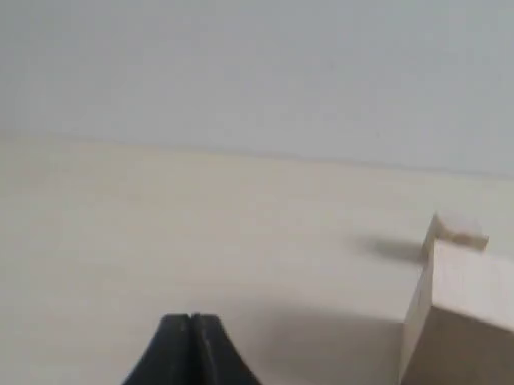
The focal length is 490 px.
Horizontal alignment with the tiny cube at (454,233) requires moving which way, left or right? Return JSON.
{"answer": "right"}
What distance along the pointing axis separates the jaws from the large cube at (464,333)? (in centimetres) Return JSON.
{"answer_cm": 16.9}
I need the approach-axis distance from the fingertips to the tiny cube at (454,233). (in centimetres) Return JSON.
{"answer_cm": 34.0}
